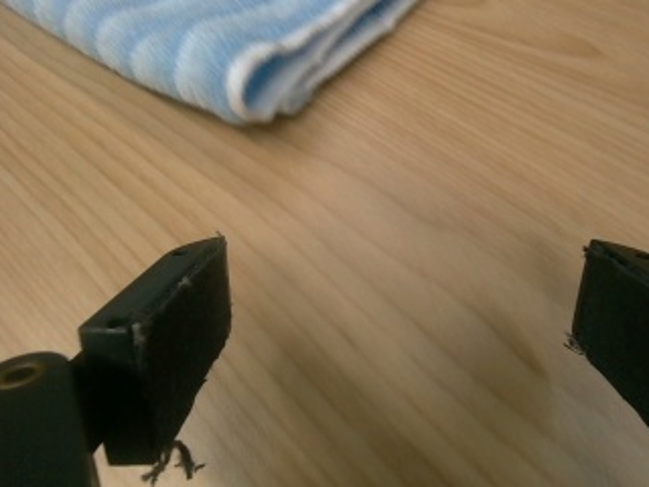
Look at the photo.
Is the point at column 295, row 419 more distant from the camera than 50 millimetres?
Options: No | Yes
Yes
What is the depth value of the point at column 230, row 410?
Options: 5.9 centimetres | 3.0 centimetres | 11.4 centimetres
11.4 centimetres
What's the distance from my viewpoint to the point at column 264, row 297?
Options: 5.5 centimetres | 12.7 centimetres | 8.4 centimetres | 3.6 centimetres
12.7 centimetres
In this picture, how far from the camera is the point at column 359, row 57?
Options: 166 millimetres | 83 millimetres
166 millimetres
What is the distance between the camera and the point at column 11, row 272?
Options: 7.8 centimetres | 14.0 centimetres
14.0 centimetres
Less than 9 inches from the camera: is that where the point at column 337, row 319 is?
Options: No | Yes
Yes
